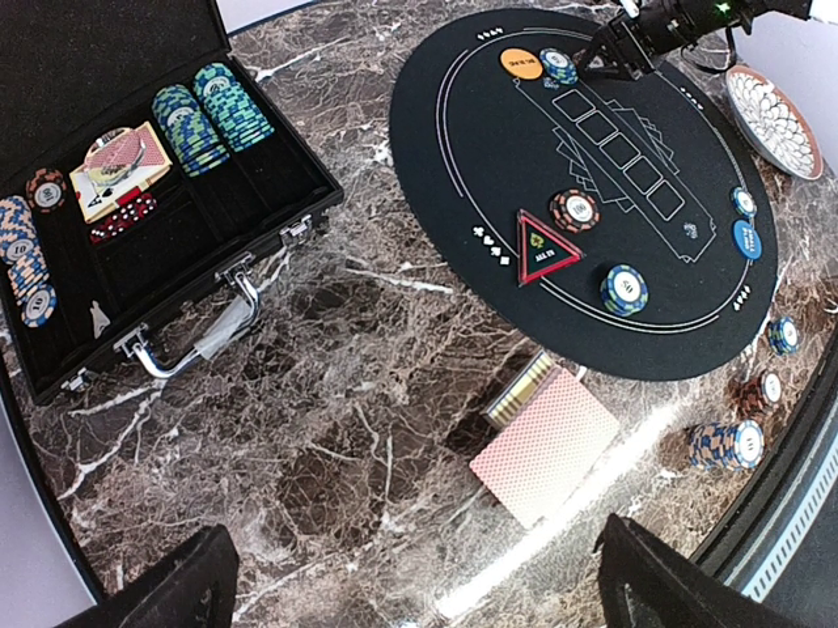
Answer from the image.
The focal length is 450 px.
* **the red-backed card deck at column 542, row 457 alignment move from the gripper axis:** 3.5 inches right / 4.6 inches down
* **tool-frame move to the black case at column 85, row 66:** 11.4 inches left / 6.9 inches up / 11.2 inches forward
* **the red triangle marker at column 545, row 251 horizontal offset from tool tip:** 4.4 inches right
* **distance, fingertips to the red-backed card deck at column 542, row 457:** 8.6 inches
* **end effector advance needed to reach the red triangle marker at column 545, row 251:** 11.6 inches
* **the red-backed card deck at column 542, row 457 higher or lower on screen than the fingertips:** higher
